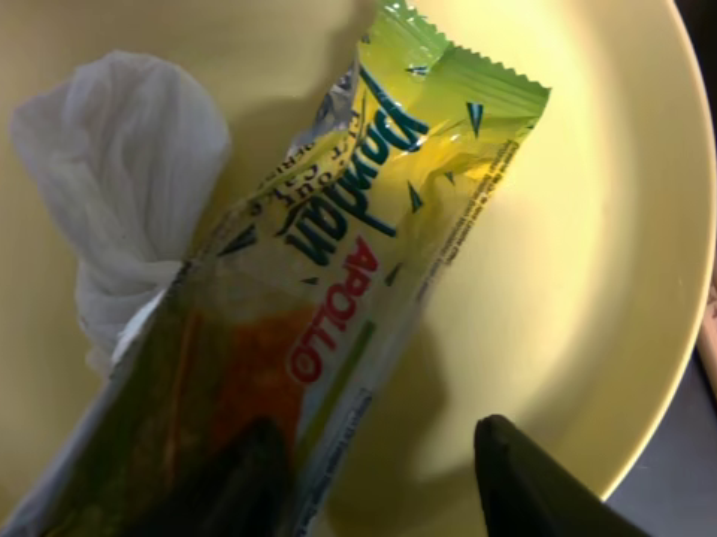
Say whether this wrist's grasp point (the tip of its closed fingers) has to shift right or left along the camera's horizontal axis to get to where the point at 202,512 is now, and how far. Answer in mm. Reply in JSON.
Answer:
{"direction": "left", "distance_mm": 22}

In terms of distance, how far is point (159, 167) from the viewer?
9.5cm

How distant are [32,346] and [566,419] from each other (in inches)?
4.81

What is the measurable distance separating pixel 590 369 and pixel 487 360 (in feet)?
0.074

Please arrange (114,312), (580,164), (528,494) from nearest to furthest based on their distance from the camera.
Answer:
(528,494) → (114,312) → (580,164)

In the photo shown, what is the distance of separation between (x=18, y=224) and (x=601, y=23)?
14.2 cm

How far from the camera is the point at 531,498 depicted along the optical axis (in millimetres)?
61

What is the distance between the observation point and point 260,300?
0.085 metres

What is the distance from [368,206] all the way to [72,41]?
0.088 meters

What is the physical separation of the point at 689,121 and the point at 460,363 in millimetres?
72

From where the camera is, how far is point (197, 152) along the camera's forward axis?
0.097m

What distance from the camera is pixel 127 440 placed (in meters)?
0.077

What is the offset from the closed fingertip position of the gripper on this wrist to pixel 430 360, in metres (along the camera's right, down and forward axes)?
(0.015, -0.012, 0.018)

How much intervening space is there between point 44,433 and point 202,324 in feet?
0.188

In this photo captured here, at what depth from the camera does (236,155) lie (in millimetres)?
116

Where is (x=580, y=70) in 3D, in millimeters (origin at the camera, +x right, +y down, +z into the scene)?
(52, -46, 111)

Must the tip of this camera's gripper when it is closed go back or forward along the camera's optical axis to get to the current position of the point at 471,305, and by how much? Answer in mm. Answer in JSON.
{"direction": "forward", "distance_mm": 19}

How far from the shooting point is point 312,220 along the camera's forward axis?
0.089 meters

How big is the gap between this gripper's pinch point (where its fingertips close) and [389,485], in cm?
2.3

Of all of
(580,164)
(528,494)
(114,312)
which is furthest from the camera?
(580,164)

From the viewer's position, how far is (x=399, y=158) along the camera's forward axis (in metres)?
0.093

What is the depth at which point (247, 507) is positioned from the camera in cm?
7.6

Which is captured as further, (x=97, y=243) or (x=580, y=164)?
(x=580, y=164)

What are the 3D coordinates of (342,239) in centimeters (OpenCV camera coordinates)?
(-0.3, -0.5, 8.9)

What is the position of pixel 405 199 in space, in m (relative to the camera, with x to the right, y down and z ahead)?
(0.009, -0.013, 0.093)

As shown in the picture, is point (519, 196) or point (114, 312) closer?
point (114, 312)

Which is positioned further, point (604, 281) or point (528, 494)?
point (604, 281)
